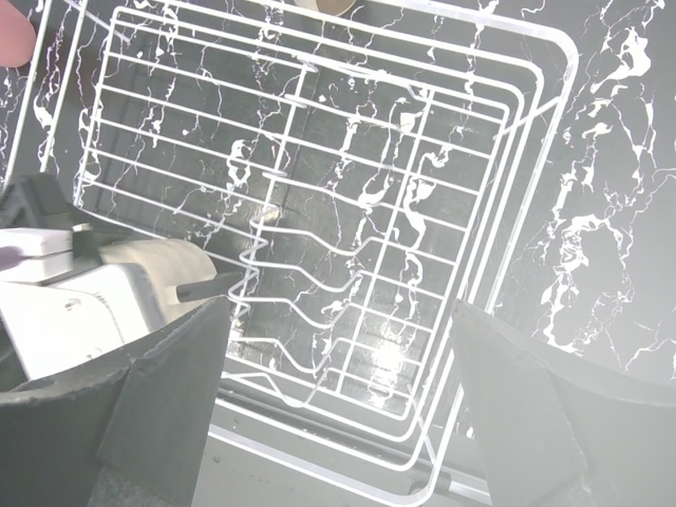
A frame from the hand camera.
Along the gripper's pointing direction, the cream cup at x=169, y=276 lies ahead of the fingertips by 10 cm.
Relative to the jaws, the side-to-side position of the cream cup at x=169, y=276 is 12 cm to the left.
